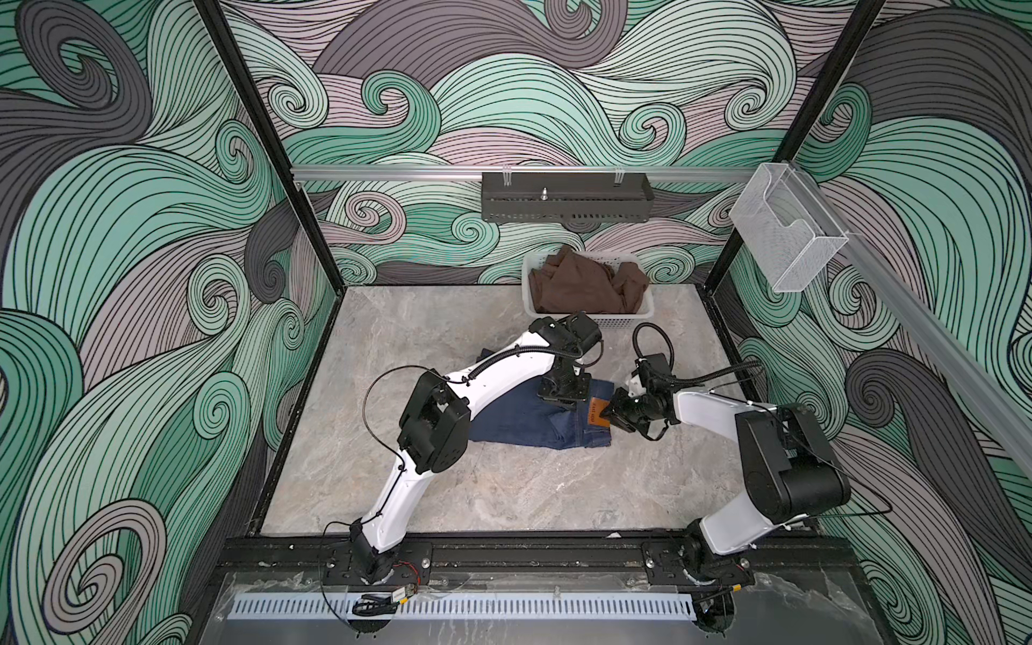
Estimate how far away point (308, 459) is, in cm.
88.6
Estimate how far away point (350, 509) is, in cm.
82.1
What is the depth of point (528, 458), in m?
0.892
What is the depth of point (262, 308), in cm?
90.6
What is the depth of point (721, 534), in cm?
61.2
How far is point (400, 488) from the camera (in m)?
0.586
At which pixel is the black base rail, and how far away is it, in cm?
(436, 560), 75.5 cm
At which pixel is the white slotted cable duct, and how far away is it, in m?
(644, 606), 0.711 m
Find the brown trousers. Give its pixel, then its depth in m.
(568, 281), 1.135 m
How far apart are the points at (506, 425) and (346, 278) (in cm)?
74.2
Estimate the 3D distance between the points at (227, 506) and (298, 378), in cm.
34.3
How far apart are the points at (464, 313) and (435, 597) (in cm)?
70.0
